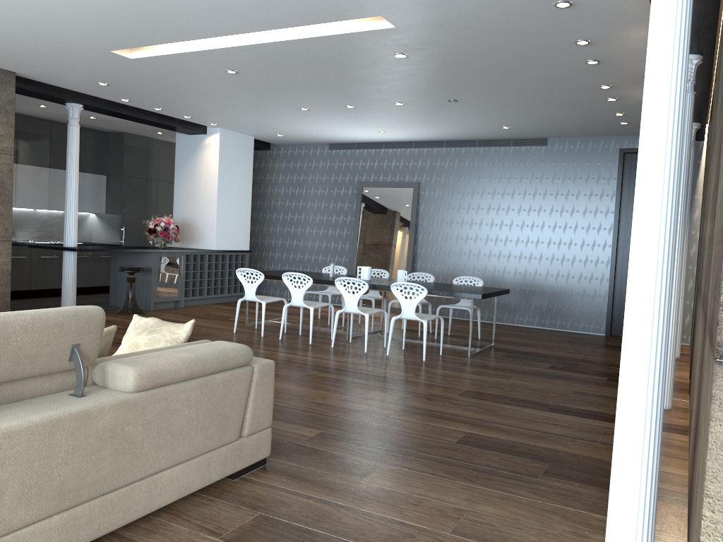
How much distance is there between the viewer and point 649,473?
257cm

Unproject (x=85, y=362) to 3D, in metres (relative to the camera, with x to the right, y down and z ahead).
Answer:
(-1.15, 0.38, 2.60)

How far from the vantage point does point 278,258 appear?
12243 mm

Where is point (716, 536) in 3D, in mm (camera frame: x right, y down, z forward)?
(989, 739, 1742)

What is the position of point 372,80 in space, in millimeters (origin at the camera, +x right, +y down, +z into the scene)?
(119, -2076, 6832)

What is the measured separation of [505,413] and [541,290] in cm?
546

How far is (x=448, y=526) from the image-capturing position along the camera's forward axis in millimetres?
2845

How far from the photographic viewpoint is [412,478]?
339 centimetres

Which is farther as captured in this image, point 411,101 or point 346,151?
point 346,151

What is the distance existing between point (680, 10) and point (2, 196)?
7.28 m

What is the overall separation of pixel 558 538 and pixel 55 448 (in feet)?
6.97

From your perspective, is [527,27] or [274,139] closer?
[527,27]

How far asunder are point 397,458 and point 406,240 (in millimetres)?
7369

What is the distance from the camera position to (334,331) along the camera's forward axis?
7.19 meters

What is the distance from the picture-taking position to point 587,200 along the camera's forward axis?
31.3 feet

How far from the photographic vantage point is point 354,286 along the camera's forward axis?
7056 mm

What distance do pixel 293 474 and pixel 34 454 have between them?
1469mm

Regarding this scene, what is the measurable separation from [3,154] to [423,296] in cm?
513

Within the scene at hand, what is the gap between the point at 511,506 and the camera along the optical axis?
3099 millimetres

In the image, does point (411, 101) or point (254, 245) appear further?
point (254, 245)

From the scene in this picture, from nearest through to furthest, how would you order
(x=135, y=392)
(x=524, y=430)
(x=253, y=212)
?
(x=135, y=392) < (x=524, y=430) < (x=253, y=212)

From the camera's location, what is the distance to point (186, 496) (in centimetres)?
301

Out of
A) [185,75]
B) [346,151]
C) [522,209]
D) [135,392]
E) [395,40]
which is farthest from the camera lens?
[346,151]
